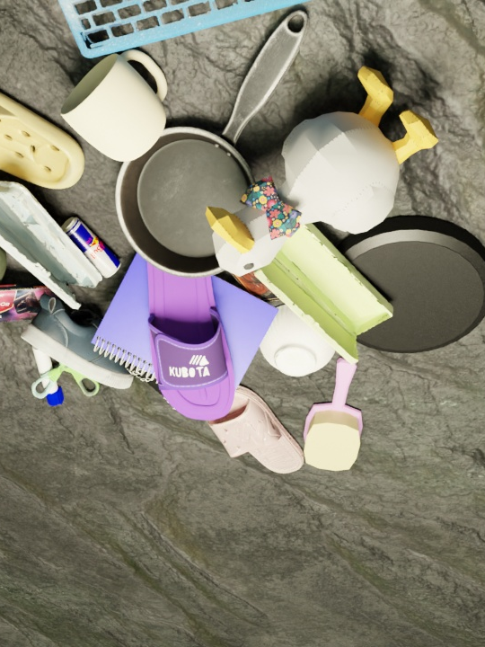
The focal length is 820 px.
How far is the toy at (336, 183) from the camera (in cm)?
93.1
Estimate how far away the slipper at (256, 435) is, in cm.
134.3
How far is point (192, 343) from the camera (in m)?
1.047
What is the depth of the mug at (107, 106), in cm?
95.4
